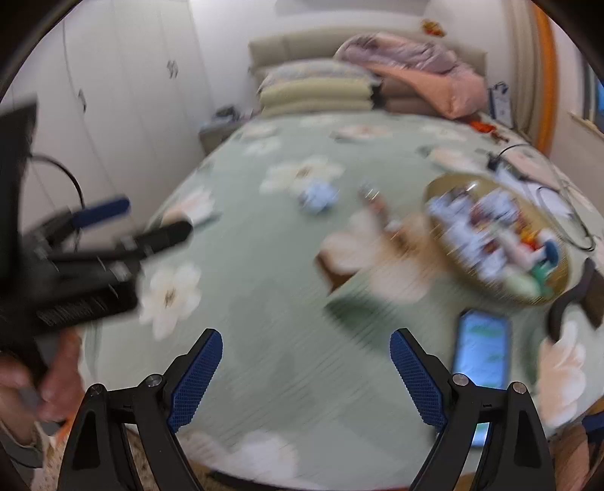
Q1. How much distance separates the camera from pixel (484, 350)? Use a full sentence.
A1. The z-distance from the camera to pixel (484, 350) is 18.3 cm.

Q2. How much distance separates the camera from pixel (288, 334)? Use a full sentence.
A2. The z-distance from the camera to pixel (288, 334) is 25.0 cm.

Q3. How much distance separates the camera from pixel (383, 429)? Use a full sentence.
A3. The z-distance from the camera to pixel (383, 429) is 16.9 cm.

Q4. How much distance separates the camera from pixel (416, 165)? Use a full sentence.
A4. The z-distance from the camera to pixel (416, 165) is 47.9 cm.

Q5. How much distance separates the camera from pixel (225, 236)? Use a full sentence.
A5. The z-distance from the camera to pixel (225, 236) is 38.2 cm.

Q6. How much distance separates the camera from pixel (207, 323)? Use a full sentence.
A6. The z-distance from the camera to pixel (207, 323) is 27.1 cm.

